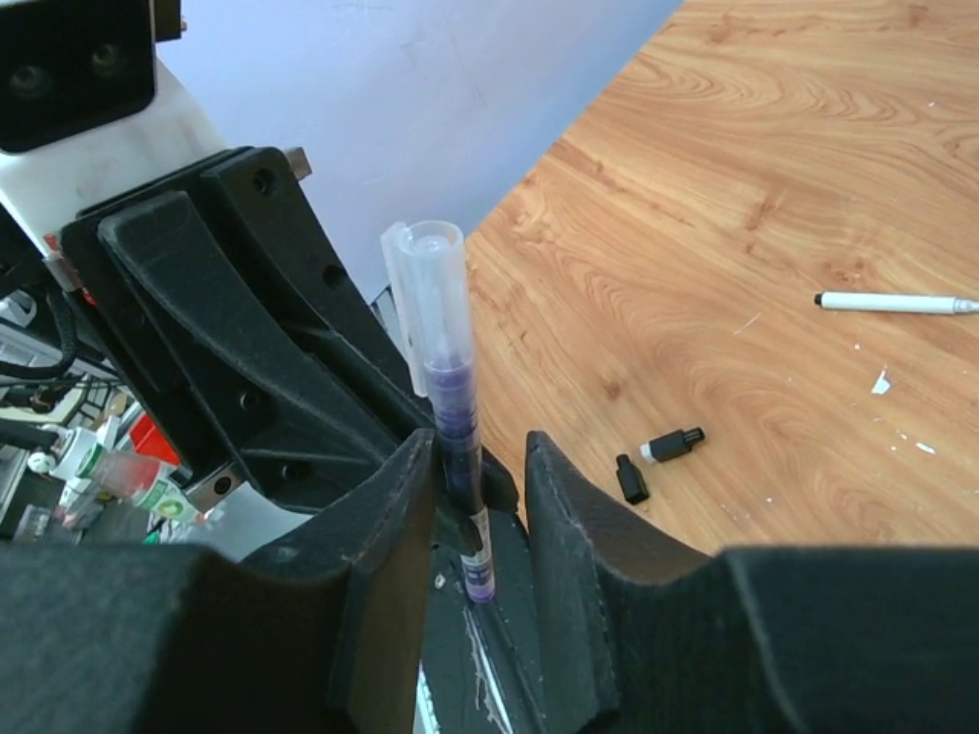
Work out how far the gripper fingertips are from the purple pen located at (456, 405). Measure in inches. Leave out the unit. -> 0.8
